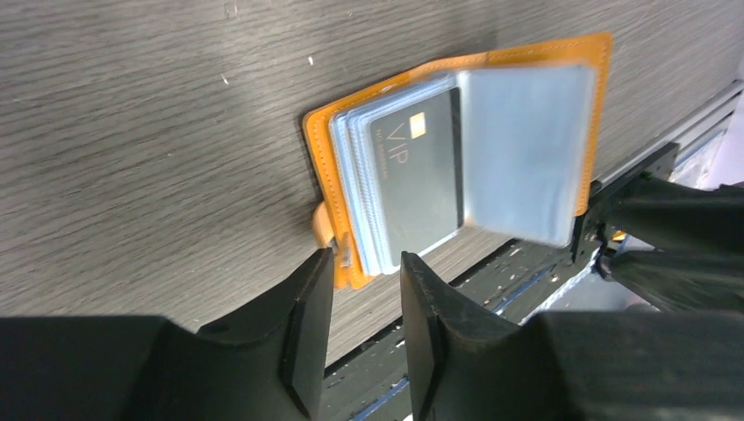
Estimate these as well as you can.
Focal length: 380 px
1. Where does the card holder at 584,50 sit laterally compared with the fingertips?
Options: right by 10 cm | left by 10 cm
right by 10 cm
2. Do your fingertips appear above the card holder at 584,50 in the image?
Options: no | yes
no
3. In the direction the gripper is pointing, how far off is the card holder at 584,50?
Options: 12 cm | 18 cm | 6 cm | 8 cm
8 cm
